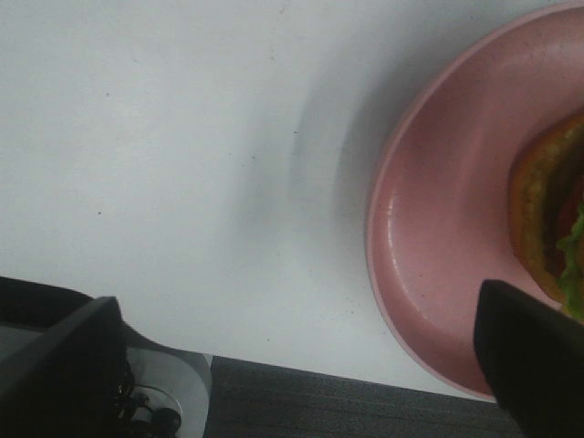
Suppose the picture is rotated 270 degrees clockwise. Is the burger at <547, 214> then in the top or bottom half?
A) top
B) bottom
Answer:
A) top
To tow the burger at <547, 214> toward the nearer side edge of the picture, do you pull it right?
A) yes
B) no
Answer:
A) yes
